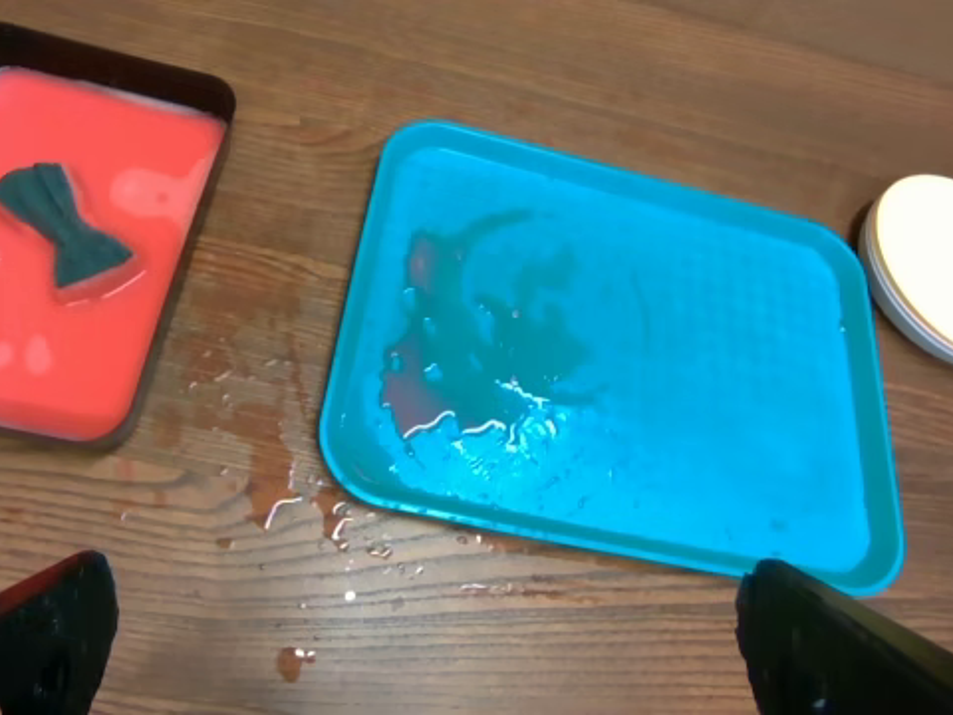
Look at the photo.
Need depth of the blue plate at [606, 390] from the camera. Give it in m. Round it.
About 0.46 metres.
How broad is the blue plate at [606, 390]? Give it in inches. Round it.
About 16 inches.
